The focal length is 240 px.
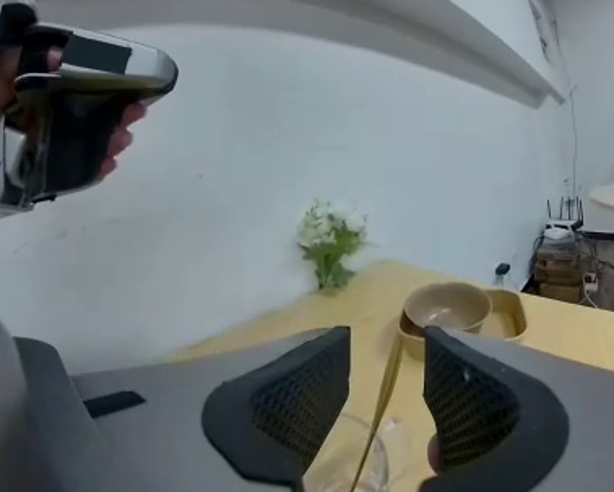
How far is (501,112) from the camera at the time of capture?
2.830 feet

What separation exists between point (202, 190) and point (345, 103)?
0.367m

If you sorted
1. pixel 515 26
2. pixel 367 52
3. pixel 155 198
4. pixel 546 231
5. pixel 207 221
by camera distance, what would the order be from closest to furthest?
1. pixel 155 198
2. pixel 207 221
3. pixel 367 52
4. pixel 515 26
5. pixel 546 231

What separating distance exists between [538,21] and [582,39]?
80.3 centimetres

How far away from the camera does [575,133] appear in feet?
4.091

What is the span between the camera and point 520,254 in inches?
46.19

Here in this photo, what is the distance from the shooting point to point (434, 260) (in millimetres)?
752

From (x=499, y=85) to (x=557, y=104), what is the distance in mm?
1466

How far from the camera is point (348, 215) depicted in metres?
0.469

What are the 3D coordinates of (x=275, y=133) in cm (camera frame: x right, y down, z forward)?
(-7.0, -21.8, 46.6)

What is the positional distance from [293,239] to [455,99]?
0.785 meters

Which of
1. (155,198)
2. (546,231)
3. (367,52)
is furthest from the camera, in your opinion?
(546,231)

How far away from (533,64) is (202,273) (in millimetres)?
1741

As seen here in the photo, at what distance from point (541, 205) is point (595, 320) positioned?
1.782 metres

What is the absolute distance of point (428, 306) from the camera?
330mm

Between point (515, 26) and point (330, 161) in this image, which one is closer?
point (330, 161)

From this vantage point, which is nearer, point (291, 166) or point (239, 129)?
point (239, 129)

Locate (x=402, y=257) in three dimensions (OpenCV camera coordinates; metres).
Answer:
(0.271, 0.038, 0.675)

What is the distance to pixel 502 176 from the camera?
928 millimetres

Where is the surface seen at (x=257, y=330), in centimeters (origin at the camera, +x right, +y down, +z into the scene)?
(-9.7, 16.0, 47.8)

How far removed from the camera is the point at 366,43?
501mm

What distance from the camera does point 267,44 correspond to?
1.359 feet

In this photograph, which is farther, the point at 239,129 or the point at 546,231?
the point at 546,231
